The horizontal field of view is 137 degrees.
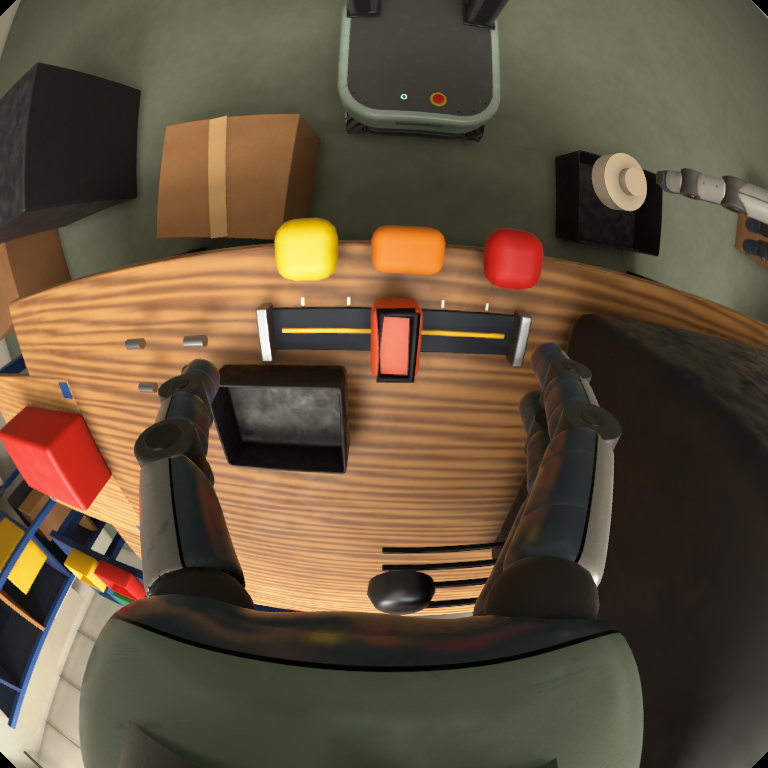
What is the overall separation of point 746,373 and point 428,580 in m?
0.47

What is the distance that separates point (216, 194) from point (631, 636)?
120.4 centimetres

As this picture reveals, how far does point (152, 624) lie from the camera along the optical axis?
25 mm

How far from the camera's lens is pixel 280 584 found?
2.434 ft

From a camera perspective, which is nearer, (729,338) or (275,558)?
(729,338)

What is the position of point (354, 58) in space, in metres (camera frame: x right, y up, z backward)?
(-0.085, 0.938, -0.579)

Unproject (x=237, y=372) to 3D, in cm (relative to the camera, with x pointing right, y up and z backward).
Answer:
(-19.1, 1.5, -38.8)

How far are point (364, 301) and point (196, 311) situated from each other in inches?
9.03

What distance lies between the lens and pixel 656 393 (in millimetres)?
215

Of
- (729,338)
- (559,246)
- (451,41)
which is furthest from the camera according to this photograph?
(559,246)

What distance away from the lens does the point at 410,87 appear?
2.076 ft

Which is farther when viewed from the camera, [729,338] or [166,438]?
[729,338]

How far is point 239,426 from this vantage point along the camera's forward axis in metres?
0.46

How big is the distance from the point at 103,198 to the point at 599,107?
202.7 cm

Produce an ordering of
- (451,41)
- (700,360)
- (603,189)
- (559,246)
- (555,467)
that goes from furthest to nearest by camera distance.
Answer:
(559,246)
(451,41)
(603,189)
(700,360)
(555,467)

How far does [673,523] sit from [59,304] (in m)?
0.88

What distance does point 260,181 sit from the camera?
0.72 meters

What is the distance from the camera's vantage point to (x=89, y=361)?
0.41 m

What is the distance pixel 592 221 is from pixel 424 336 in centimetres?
120.3

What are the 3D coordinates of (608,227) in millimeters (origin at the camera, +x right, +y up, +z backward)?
(961, 670, -1022)

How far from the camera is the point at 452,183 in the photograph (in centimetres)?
99.4

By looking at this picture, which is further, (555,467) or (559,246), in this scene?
(559,246)

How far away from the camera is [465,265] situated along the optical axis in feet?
1.15
